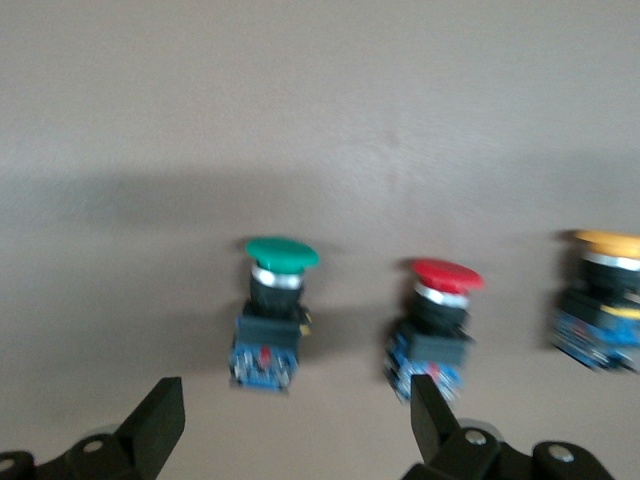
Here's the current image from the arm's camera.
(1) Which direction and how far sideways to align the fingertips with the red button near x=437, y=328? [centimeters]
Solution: right: 7.4 cm
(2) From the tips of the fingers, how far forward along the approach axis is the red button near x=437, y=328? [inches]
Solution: 1.9 in
